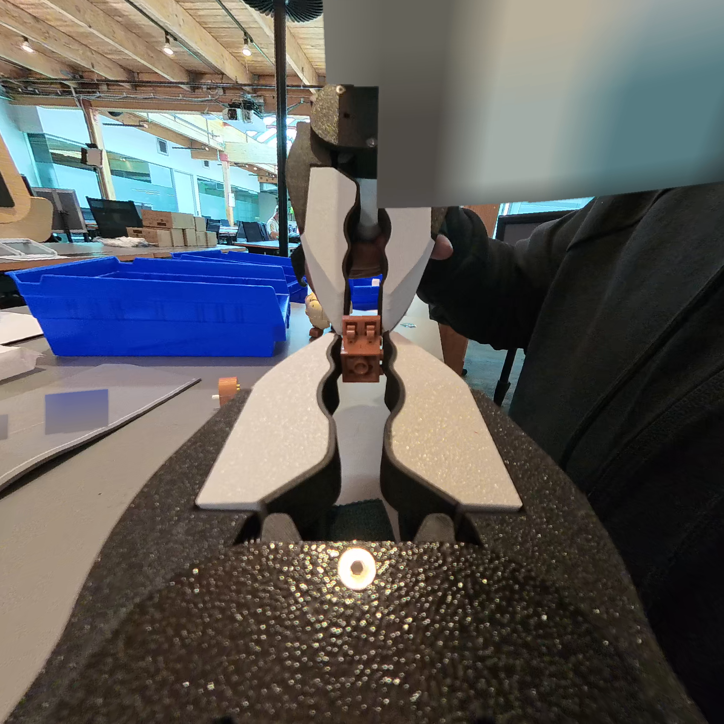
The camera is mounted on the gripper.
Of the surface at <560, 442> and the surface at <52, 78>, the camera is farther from the surface at <52, 78>.
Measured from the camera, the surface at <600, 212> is 0.256 m away.
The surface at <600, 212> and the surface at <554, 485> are 0.291 m apart.
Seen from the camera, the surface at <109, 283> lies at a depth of 0.348 m.
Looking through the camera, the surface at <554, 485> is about 0.066 m away.
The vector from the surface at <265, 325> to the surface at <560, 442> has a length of 0.347 m.
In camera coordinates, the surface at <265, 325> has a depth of 0.405 m.
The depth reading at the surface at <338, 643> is 0.041 m.
